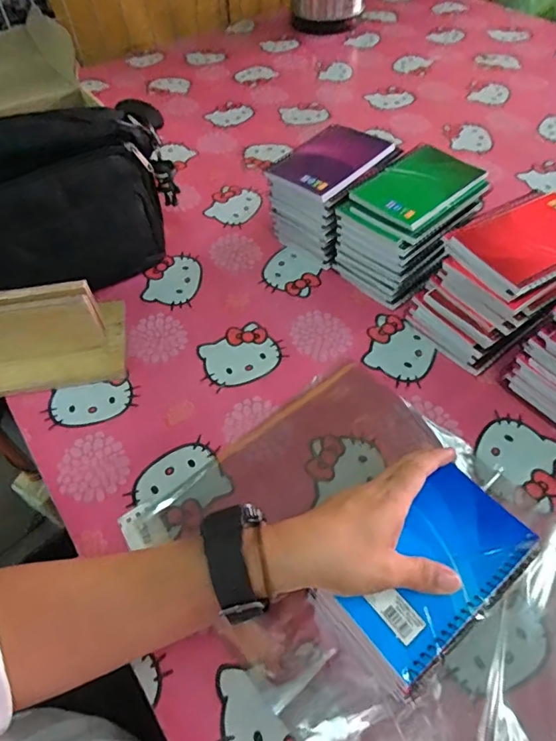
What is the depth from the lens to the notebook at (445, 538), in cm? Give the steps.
Opposite edges: (498, 503), (363, 651)
Actual size across the line of sight ~ 13.4 cm
Apparent size = sqrt((498 - 363)**2 + (651 - 503)**2) = 200 px
Focal length ~ 500 px
Distance = focal length * actual size / apparent size = 500 * 13.4 / 200 = 33.5 cm
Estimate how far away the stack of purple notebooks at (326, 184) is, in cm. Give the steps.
Opposite edges: (354, 128), (283, 245)
Actual size across the line of sight ~ 16.2 cm
Apparent size = sqrt((354 - 283)**2 + (245 - 128)**2) = 137 px
Distance = focal length * actual size / apparent size = 500 * 16.2 / 137 = 59.1 cm
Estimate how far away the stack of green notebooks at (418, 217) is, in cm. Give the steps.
Opposite edges: (448, 154), (352, 284)
Actual size across the line of sight ~ 17.8 cm
Apparent size = sqrt((448 - 352)**2 + (284 - 154)**2) = 162 px
Distance = focal length * actual size / apparent size = 500 * 17.8 / 162 = 54.9 cm
